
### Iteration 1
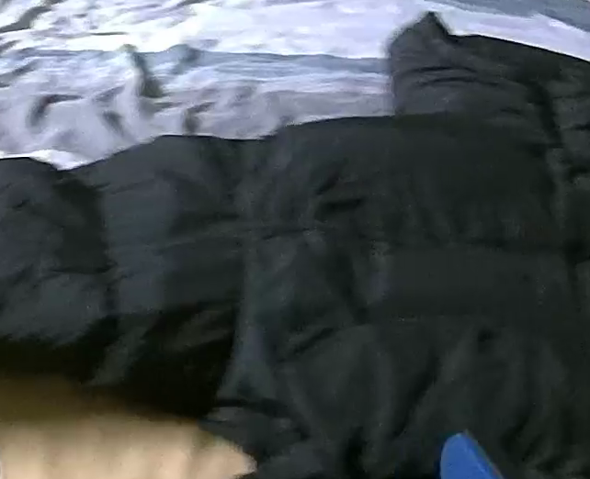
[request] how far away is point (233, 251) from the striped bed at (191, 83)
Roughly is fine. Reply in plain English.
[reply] It comes to 320 mm.
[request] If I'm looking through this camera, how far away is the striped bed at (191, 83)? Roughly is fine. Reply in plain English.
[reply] That's 588 mm.
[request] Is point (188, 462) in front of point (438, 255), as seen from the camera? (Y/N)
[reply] Y
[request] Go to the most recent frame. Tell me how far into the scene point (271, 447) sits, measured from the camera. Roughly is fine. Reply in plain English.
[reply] Roughly 253 mm.
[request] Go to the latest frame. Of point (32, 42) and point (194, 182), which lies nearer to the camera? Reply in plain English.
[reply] Looks like point (194, 182).

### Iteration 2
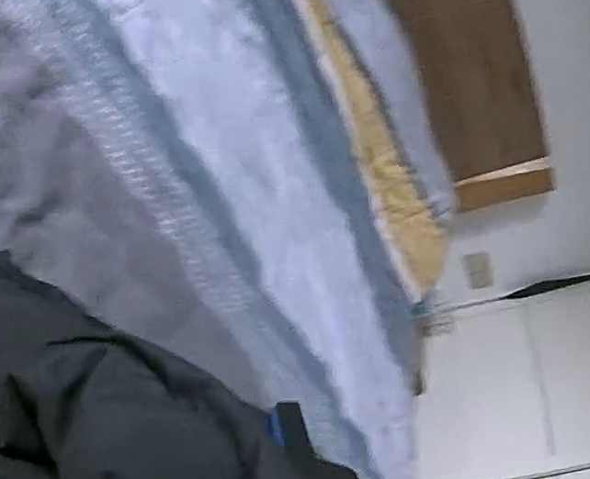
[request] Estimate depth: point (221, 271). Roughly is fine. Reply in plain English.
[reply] Estimated at 453 mm.
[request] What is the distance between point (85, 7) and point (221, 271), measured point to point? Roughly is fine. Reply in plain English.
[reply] My estimate is 230 mm.

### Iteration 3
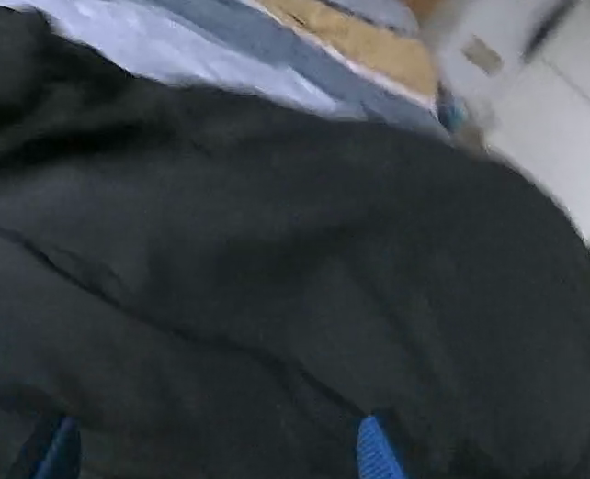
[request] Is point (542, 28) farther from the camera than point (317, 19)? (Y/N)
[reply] Y
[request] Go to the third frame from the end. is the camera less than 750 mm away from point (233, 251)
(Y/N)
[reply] Y
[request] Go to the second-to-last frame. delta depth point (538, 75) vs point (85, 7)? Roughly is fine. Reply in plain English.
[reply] My estimate is 1209 mm.
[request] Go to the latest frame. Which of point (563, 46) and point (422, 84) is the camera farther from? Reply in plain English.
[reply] The farther one is point (563, 46).
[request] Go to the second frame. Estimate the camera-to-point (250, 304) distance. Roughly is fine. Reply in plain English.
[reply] Maybe 495 mm.
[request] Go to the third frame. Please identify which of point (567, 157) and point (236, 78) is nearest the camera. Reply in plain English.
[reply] It looks like point (236, 78) is nearer.
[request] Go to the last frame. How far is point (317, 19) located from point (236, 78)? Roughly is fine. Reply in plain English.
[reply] It's about 659 mm.
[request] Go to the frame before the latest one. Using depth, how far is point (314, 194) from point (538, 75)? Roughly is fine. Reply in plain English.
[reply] Close to 1159 mm.
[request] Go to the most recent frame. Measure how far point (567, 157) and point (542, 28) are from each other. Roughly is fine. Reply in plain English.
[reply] Somewhere around 567 mm.
